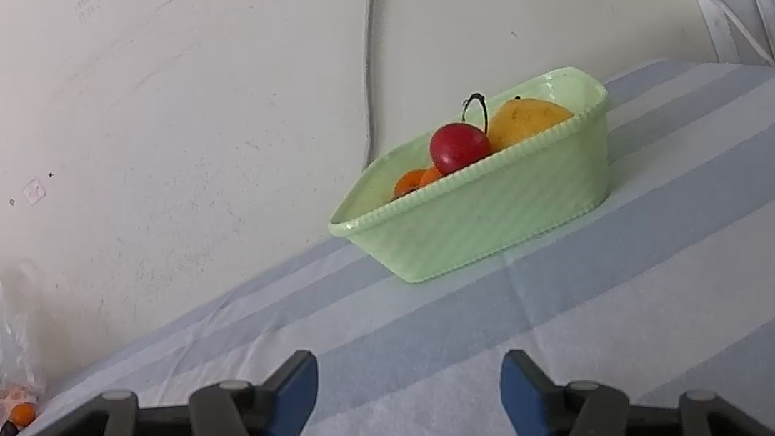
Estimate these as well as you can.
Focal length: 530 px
Compared with the pale green basket at 491,228, is the red apple down or up in the picture?
=> up
Using the pale green basket at 491,228 as the anchor, which vertical direction in the image is the yellow fruit at 527,119? Answer up or down.
=> up
Given a maximum jaw aperture of 70 millimetres, is the red apple too wide to be grasped between the jaws? (Y/N)
=> N
